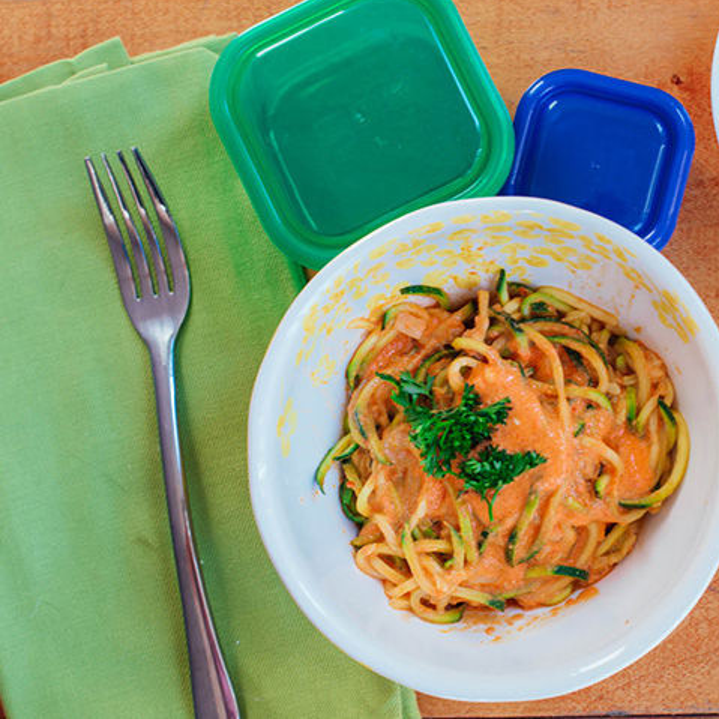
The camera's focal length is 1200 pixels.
Q1. What does the parsley garnish @ (460, 437) measure across (millimeters)?
A1. 33 millimeters

Q2. Figure out the length of the fork tine @ (131, 233). (Unit: millimeters)
A2. 55 millimeters

Q3. the fork tine @ (131, 233), width
(Unit: millimeters)
A3. 3 millimeters

Q4. Using depth, how far is the parsley garnish @ (460, 437) from the white ceramic bowl @ (317, 422) (millimeters)?
A4. 54 millimeters

Q5. How far does the camera sit from the parsley garnish @ (460, 437) (millimeters)?
A5. 372 millimeters

